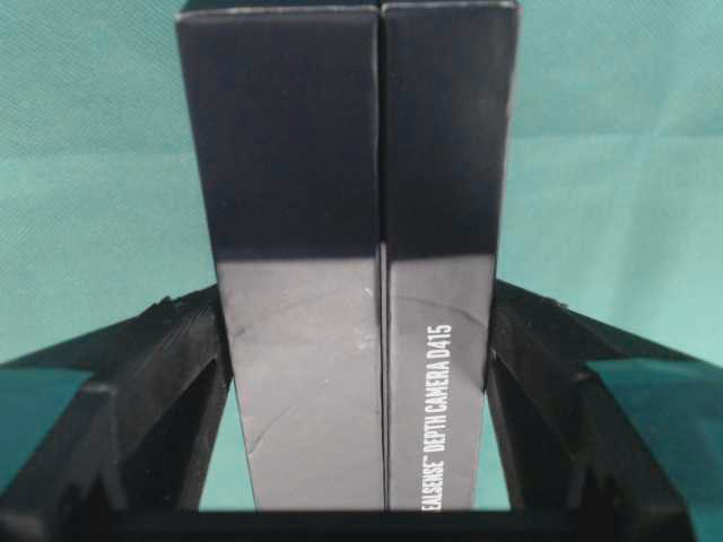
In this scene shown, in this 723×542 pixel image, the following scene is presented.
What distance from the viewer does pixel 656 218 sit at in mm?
263

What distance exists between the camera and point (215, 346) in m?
0.144

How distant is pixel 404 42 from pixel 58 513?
3.12 inches

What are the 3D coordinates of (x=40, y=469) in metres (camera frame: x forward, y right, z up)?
(0.083, -0.036, -0.023)

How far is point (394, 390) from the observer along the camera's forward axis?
144mm

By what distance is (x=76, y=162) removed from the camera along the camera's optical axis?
0.229 m

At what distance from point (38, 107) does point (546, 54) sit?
0.516ft

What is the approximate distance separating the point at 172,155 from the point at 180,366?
0.403 feet

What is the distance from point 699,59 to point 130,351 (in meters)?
0.205

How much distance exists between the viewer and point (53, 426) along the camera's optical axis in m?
0.090

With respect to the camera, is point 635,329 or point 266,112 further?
point 635,329

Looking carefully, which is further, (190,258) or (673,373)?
(190,258)

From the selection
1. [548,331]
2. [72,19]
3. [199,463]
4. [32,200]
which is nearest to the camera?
[548,331]

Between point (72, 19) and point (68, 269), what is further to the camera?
point (68, 269)

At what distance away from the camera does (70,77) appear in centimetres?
21.5

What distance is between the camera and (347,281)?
0.430ft

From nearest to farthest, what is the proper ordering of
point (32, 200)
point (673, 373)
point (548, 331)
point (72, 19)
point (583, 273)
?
point (673, 373) < point (548, 331) < point (72, 19) < point (32, 200) < point (583, 273)

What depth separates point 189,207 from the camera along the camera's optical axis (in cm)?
24.2

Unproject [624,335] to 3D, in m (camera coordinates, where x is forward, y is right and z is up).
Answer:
(0.116, 0.044, -0.011)

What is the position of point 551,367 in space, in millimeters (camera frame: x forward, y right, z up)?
(110, 31, -15)

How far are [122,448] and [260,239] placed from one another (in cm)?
4.2

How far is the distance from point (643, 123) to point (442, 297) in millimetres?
146

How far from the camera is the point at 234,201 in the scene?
0.122 metres
